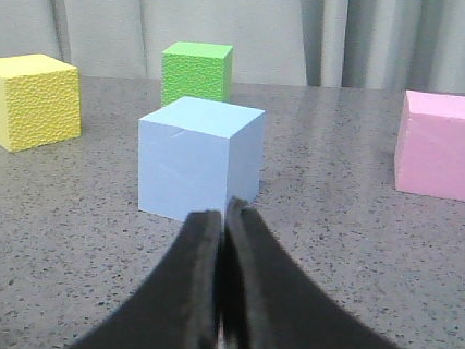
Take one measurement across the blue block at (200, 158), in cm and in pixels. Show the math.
True size ≈ 8.0 cm
Edges: (138, 158), (261, 158)
Size in pixels = 261 - 138 = 123 px
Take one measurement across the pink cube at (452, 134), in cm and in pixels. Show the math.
True size ≈ 7.6 cm
Edges: (443, 198), (459, 96)
Size in pixels = √((459 - 443)² + (198 - 96)²) = 103 px
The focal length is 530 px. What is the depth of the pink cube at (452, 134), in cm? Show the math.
Distance = focal length × true size / size in pixels = 530 × 7.6 / 103 = 39.1 cm
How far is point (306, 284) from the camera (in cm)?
8.5
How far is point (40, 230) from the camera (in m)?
0.31
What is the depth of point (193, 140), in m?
0.31
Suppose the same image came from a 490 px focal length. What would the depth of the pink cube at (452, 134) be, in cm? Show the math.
Distance = focal length × true size / size in pixels = 490 × 7.6 / 103 = 36.2 cm
